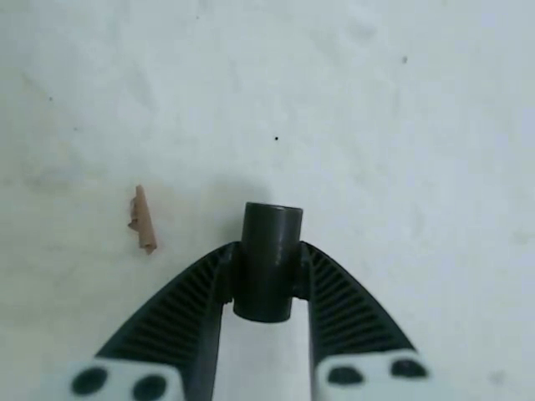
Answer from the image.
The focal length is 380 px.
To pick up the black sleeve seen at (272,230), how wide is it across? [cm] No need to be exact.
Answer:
2 cm
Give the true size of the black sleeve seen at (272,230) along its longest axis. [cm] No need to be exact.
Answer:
4 cm
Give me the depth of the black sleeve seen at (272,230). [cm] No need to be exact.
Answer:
11 cm
